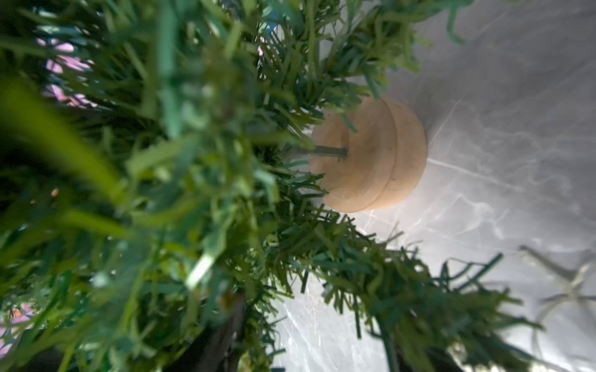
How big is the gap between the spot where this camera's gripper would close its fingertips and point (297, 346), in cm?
31.5

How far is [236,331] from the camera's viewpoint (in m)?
0.088

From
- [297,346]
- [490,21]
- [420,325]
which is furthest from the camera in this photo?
[297,346]

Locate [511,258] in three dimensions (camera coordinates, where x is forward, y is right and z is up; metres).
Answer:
(0.142, 0.139, -0.049)

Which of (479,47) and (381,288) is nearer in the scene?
(381,288)

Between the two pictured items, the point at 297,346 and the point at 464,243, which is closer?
the point at 464,243

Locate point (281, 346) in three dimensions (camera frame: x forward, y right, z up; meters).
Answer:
(0.380, -0.049, -0.281)

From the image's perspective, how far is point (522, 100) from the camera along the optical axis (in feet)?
0.457

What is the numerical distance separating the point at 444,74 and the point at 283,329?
16.48 inches

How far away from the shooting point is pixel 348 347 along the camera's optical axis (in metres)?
0.253

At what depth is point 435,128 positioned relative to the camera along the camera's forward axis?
182mm

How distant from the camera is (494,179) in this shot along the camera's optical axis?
15.0 cm

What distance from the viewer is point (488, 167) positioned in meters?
0.153

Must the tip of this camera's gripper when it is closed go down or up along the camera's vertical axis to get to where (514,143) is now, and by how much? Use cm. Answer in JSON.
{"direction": "up", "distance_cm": 7.4}

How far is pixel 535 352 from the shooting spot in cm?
13.3

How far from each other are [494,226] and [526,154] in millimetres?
49

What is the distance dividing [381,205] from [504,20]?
0.150m

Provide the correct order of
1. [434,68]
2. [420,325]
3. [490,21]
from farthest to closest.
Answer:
[434,68]
[490,21]
[420,325]

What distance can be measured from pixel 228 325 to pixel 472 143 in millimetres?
193

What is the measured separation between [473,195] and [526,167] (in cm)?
3.4

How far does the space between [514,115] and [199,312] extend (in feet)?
0.689

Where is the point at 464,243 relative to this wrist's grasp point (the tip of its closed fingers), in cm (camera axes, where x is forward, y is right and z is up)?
(6.8, 12.2, 0.5)

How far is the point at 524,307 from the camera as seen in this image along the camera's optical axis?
0.137 m

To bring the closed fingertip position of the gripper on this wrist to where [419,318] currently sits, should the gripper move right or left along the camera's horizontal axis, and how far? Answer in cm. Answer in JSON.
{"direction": "right", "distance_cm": 4.0}

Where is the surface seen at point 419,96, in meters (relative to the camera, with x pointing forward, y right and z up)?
(0.192, 0.103, 0.073)

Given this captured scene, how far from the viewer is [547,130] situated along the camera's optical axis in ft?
0.428

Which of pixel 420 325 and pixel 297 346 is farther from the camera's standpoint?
pixel 297 346
